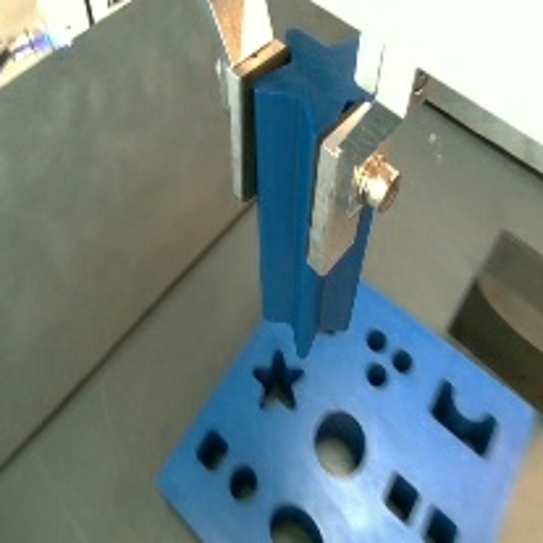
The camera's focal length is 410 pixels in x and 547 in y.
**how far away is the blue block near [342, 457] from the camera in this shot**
14.7 inches.

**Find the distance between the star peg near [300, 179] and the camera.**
5.4 inches.

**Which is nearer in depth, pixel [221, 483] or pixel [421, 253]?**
Pixel [221, 483].

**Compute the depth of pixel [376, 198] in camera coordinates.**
4.4 inches.

